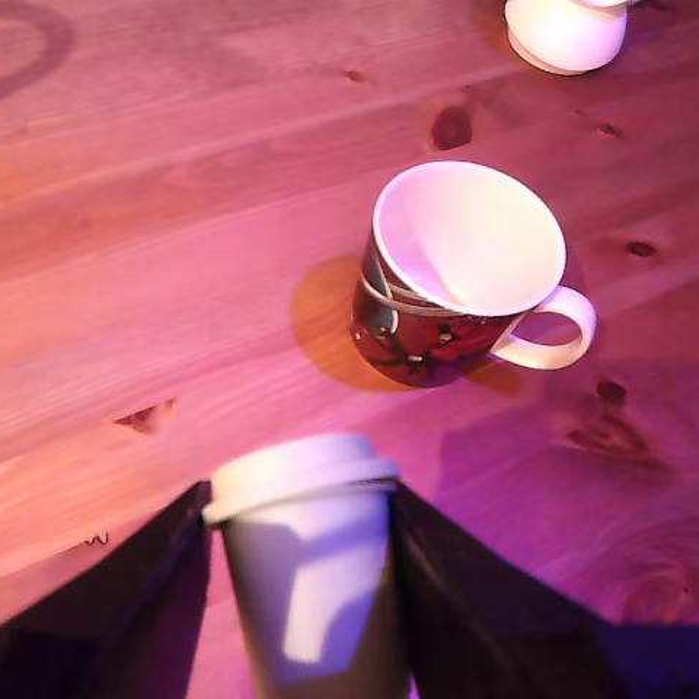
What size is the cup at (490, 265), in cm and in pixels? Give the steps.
Physical size ≈ 8.6 cm
Edge pixels: (358, 284), (565, 255)
Apparent size = √((565 − 358)² + (284 − 255)²) = 209 px
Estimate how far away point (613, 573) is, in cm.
29.4
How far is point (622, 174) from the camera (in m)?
0.421
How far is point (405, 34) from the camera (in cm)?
46.7
